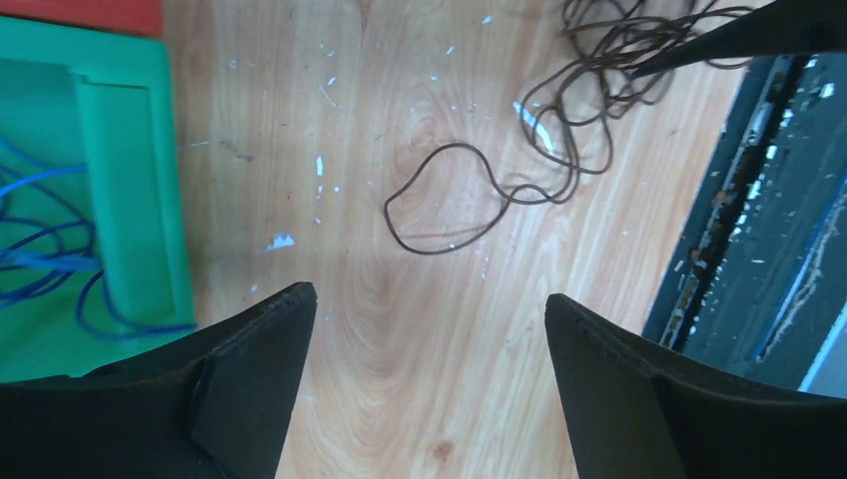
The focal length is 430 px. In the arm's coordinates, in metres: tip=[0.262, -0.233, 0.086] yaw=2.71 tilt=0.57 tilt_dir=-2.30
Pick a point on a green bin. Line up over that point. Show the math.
Green bin: pixel (130, 150)
Going straight down, the gripper lands at: (404, 232)
Offset right in the picture ≈ -0.100 m
Offset up in the picture ≈ 0.048 m
Picture right, in the arm's axes = (cos(yaw), sin(yaw)) = (cos(2.71), sin(2.71)) = (-0.908, 0.418)
Picture up, in the arm's axes = (-sin(yaw), cos(yaw)) = (-0.418, -0.908)
Move = offset right × picture right + offset up × picture up = -0.100 × (-0.908, 0.418) + 0.048 × (-0.418, -0.908) = (0.071, -0.085) m
Target = tip + move = (0.262, -0.233) + (0.071, -0.085) = (0.333, -0.318) m
Distance to move = √(0.071² + (-0.085)²) = 0.111 m
Already lined up (within 0.02 m)? 0.111 ≥ 0.02, so no
